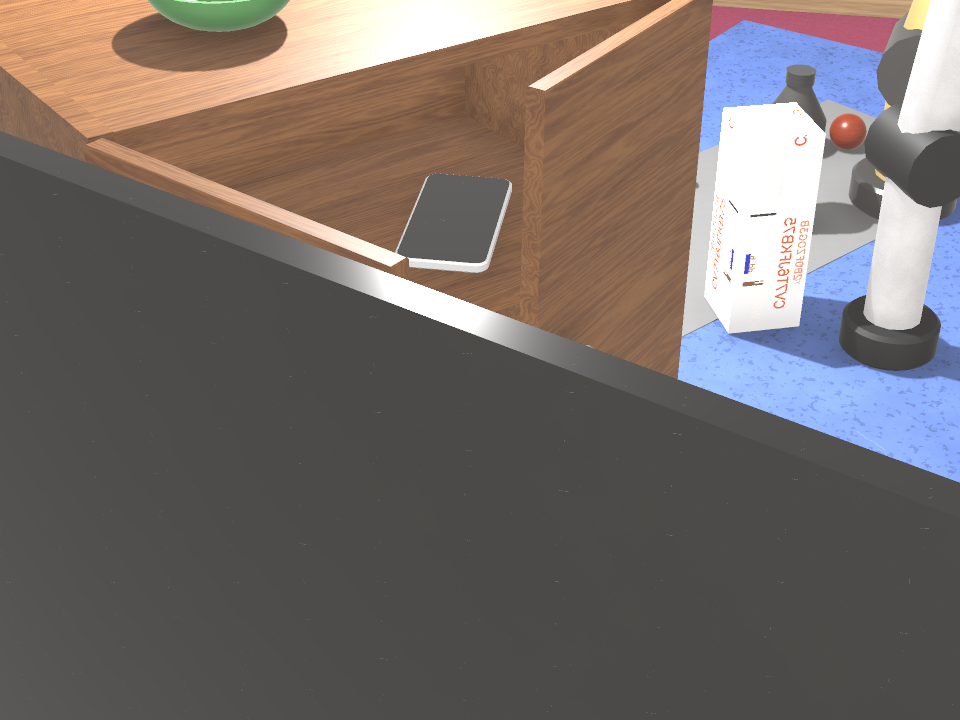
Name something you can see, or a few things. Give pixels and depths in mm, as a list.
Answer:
- box (763, 216): 1448 mm

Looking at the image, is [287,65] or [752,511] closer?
[752,511]

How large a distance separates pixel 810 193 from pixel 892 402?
20.3cm

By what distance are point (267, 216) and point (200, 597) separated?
0.713ft

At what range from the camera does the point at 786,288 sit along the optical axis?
58.92 inches

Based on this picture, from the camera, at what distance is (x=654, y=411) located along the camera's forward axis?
0.622 m

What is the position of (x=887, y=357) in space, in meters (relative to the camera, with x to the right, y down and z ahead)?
(0.373, -0.002, 1.451)

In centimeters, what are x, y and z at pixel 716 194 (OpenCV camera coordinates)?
(22.4, -15.7, 150.3)

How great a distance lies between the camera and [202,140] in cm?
126.5

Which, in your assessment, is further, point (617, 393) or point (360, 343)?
point (360, 343)

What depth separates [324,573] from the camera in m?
0.798

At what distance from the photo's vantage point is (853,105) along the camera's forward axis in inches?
77.77

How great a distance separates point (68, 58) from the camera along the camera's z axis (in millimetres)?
998

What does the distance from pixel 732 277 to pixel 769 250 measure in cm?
4.3

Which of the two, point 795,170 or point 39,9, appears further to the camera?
point 795,170

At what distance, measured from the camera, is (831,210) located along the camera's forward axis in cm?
173.1

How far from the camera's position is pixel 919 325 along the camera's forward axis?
1.463 meters

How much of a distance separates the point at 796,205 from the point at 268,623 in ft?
2.547
